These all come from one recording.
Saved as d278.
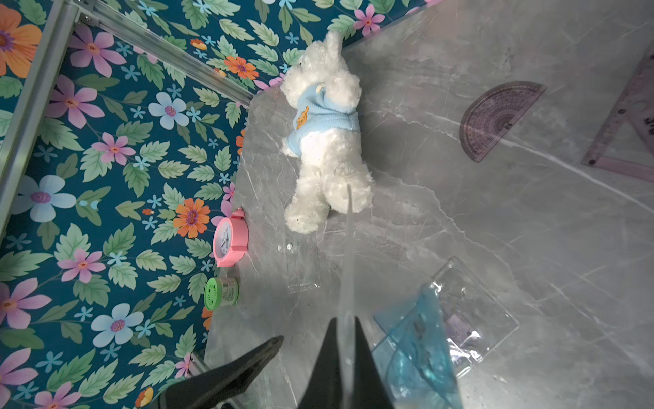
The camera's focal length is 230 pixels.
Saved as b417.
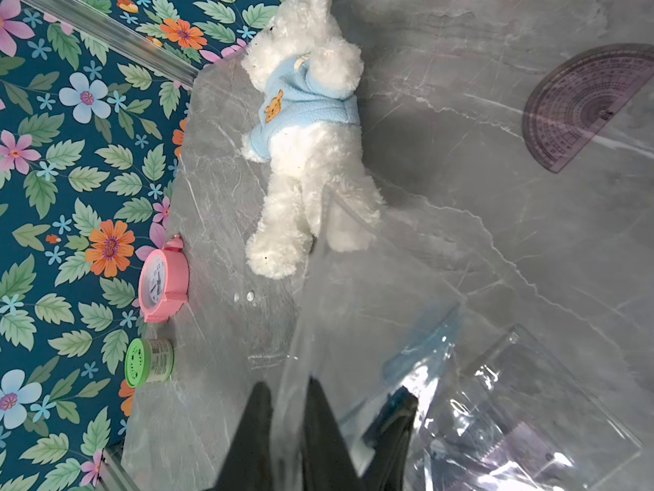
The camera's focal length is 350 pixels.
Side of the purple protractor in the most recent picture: right.
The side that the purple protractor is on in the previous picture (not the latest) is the right.
